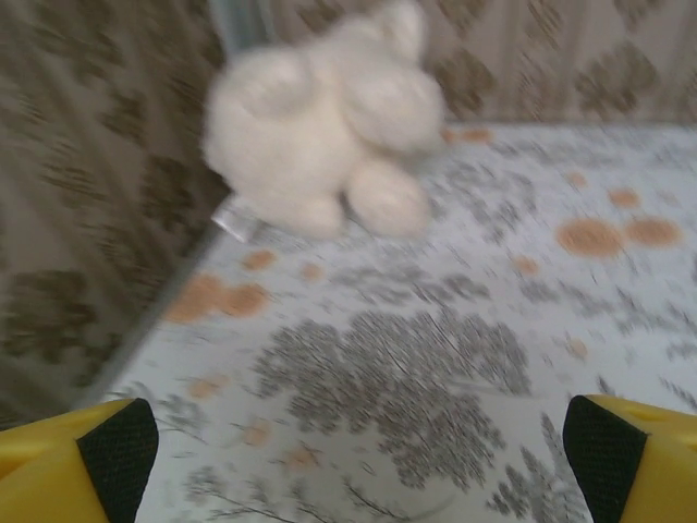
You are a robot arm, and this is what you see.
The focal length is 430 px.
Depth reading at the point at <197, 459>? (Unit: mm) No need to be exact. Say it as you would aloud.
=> Two hundred twenty millimetres
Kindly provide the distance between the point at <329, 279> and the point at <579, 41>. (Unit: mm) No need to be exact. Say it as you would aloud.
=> Three hundred fourteen millimetres
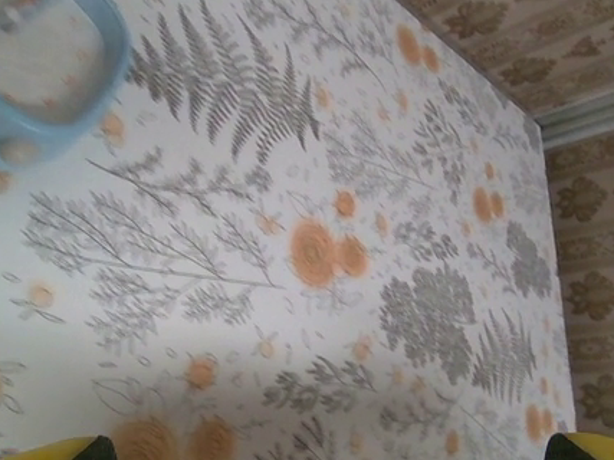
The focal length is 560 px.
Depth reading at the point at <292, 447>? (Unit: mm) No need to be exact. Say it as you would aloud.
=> Three hundred twenty-seven millimetres
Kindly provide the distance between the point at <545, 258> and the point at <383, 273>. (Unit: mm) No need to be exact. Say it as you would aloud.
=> Three hundred sixty-nine millimetres
